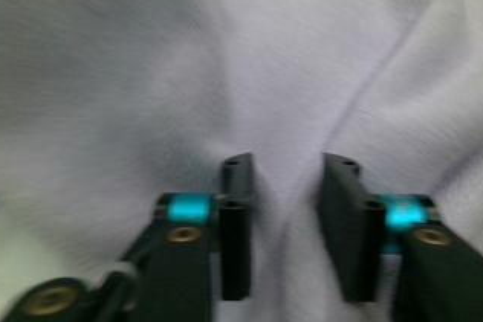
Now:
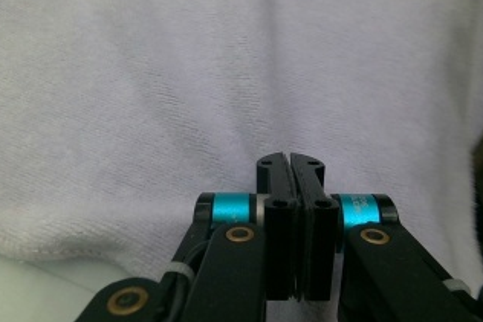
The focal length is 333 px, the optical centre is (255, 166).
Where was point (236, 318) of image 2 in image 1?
on the gripper
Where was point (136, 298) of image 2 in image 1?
on the gripper
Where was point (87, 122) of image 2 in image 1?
hidden
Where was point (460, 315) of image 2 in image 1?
on the gripper
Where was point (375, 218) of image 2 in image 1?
on the gripper
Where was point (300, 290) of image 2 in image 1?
on the gripper
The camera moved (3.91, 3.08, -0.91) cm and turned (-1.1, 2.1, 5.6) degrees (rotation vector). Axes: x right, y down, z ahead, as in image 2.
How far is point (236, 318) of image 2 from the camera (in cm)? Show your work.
Same point in image 1: it moves with the camera, so can't triangulate
Depth ≈ 5.2 cm
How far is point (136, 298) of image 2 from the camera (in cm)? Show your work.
Same point in image 1: it moves with the camera, so can't triangulate
Depth ≈ 5.8 cm
